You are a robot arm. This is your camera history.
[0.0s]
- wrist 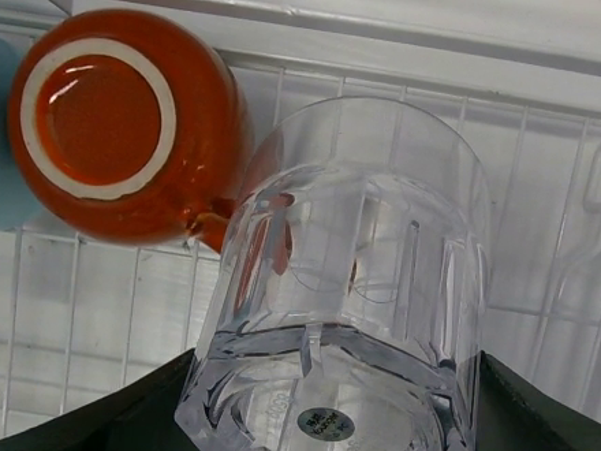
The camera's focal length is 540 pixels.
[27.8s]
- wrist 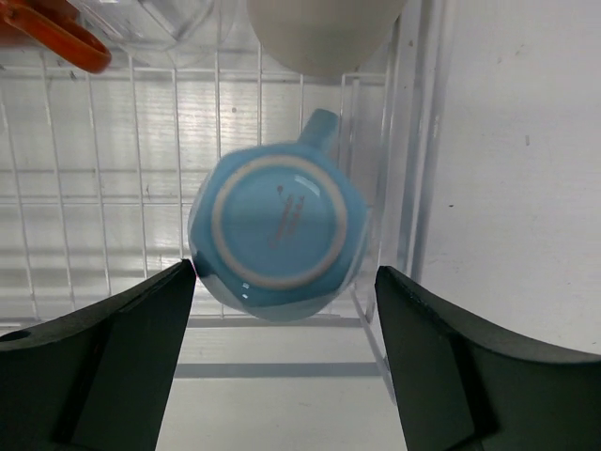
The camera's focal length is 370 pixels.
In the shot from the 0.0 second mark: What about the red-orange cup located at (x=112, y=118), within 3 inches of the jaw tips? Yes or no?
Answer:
No.
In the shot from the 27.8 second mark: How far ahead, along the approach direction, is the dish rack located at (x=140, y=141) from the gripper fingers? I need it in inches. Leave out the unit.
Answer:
5.6
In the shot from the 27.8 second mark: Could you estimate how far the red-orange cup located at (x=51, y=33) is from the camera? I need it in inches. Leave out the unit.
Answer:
7.0
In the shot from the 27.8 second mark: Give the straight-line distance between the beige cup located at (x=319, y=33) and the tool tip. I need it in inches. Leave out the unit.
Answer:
3.9
